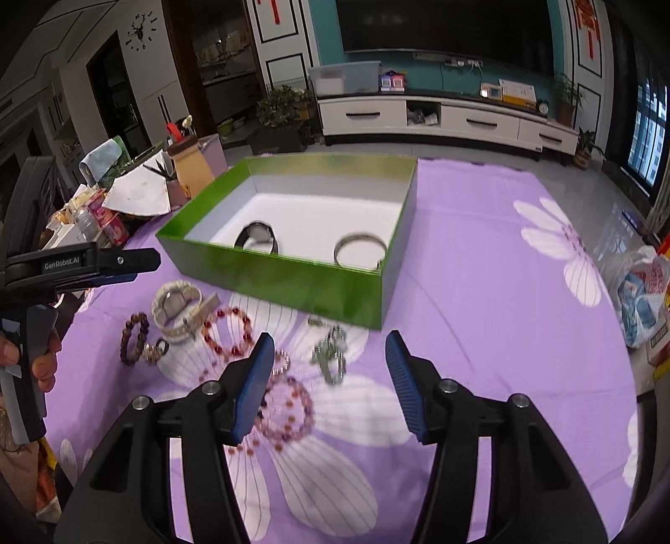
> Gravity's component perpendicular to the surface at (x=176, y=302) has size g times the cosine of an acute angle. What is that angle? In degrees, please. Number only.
89
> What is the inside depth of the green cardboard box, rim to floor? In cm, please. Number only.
7.1
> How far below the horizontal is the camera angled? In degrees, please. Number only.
46
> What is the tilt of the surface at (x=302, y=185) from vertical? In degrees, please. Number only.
1
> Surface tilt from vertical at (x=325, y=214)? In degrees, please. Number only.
89
